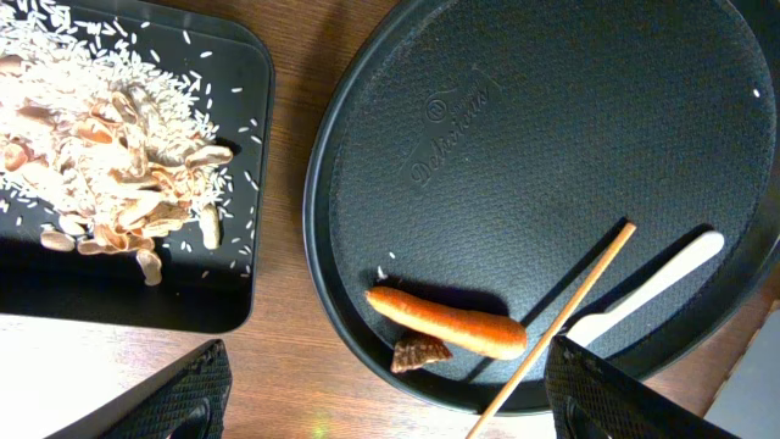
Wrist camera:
Relative to the gripper, is the black rectangular tray near x=145, y=304 on the left?
Answer: Yes.
Distance from the jaw tips to the black rectangular tray near x=145, y=304 along the approach axis? (in cm) No need to be exact. Leave out the unit.
Answer: 14
